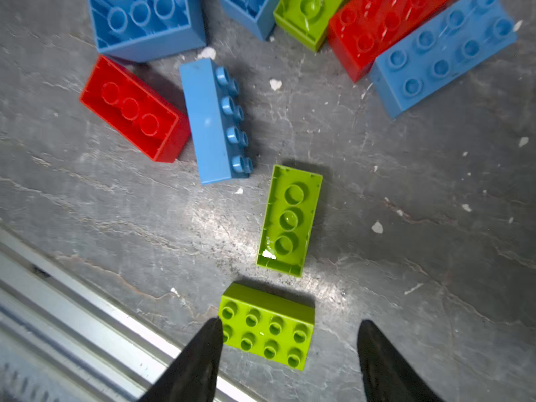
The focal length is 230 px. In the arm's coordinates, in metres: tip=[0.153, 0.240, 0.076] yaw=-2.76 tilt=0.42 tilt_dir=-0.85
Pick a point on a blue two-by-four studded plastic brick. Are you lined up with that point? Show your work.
Blue two-by-four studded plastic brick: pixel (469, 32)
Where the gripper would land: (300, 277)
Gap right in the image ≈ 0.090 m
Gap up in the image ≈ 0.131 m
Image right, in the arm's axes = (cos(yaw), sin(yaw)) = (cos(-2.76), sin(-2.76)) = (-0.928, -0.372)
Image up, in the arm's axes = (-sin(yaw), cos(yaw)) = (0.372, -0.928)
Move = gap right × image right + gap up × image up = 0.090 × (-0.928, -0.372) + 0.131 × (0.372, -0.928) = (-0.035, -0.155) m
New position = tip + move = (0.153, 0.240) + (-0.035, -0.155) = (0.118, 0.085) m
Distance to move = √((-0.035)² + (-0.155)²) = 0.159 m
Lined up (within 0.02 m)? 0.159 ≥ 0.02, so no
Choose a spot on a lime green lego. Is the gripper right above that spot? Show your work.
Lime green lego: pixel (268, 324)
Where the gripper would land: (300, 277)
Gap right in the image ≈ -0.020 m
Gap up in the image ≈ -0.026 m
Image right, in the arm's axes = (cos(yaw), sin(yaw)) = (cos(-2.76), sin(-2.76)) = (-0.928, -0.372)
Image up, in the arm's axes = (-sin(yaw), cos(yaw)) = (0.372, -0.928)
Move = gap right × image right + gap up × image up = -0.020 × (-0.928, -0.372) + (-0.026) × (0.372, -0.928) = (0.009, 0.032) m
New position = tip + move = (0.153, 0.240) + (0.009, 0.032) = (0.162, 0.272) m
Distance to move = √(0.009² + 0.032²) = 0.033 m
Lined up (within 0.02 m)? 0.033 ≥ 0.02, so no
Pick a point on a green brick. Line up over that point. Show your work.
Green brick: pixel (294, 190)
Where the gripper would land: (300, 277)
Gap right in the image ≈ -0.003 m
Gap up in the image ≈ 0.053 m
Image right, in the arm's axes = (cos(yaw), sin(yaw)) = (cos(-2.76), sin(-2.76)) = (-0.928, -0.372)
Image up, in the arm's axes = (-sin(yaw), cos(yaw)) = (0.372, -0.928)
Move = gap right × image right + gap up × image up = -0.003 × (-0.928, -0.372) + 0.053 × (0.372, -0.928) = (0.022, -0.048) m
New position = tip + move = (0.153, 0.240) + (0.022, -0.048) = (0.175, 0.192) m
Distance to move = √(0.022² + (-0.048)²) = 0.053 m
Lined up before moving (within 0.02 m)? 0.053 ≥ 0.02, so no
